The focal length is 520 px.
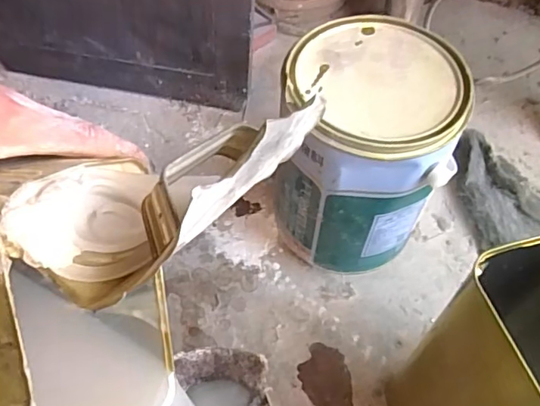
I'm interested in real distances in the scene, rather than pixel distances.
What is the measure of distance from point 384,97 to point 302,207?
0.135 metres

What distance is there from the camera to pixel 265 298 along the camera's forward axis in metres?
0.565

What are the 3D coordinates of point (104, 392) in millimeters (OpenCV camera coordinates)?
(-107, 122, 340)

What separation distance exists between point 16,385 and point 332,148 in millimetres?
269

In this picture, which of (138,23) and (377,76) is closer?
(377,76)

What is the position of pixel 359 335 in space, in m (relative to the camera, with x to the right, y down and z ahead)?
(0.094, 0.138, 0.544)

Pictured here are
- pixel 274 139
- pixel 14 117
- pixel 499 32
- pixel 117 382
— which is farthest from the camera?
pixel 499 32

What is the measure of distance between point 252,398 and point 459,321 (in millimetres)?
224

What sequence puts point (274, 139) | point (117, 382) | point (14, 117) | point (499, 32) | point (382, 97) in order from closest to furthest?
point (274, 139)
point (14, 117)
point (117, 382)
point (382, 97)
point (499, 32)

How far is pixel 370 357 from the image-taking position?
531 mm

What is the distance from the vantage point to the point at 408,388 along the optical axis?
0.505 m

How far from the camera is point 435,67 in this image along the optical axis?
45.4 cm

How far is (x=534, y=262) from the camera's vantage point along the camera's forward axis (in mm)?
350

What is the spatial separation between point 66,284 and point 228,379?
195 millimetres

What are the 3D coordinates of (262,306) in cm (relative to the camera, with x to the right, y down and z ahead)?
(-0.8, 11.0, 56.0)

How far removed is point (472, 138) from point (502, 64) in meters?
0.207

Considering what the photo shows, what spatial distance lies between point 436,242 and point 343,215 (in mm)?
181

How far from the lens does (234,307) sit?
22.00 inches

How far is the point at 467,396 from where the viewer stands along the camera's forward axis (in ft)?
1.530

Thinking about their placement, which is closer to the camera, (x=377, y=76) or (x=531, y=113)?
(x=377, y=76)

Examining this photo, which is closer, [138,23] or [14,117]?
[14,117]

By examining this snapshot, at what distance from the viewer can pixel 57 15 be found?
68.1 cm

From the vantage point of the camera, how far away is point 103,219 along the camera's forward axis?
0.250 metres
